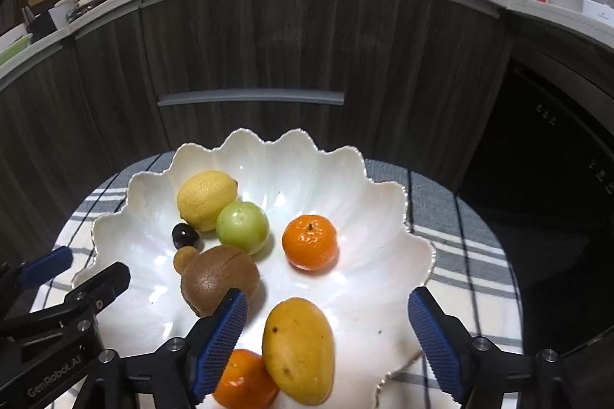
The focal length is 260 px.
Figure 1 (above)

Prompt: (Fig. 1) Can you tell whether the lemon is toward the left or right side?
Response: Left.

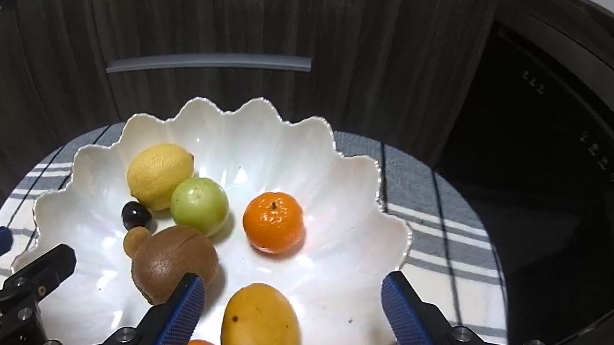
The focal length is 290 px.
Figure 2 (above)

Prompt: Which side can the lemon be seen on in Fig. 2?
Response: Left.

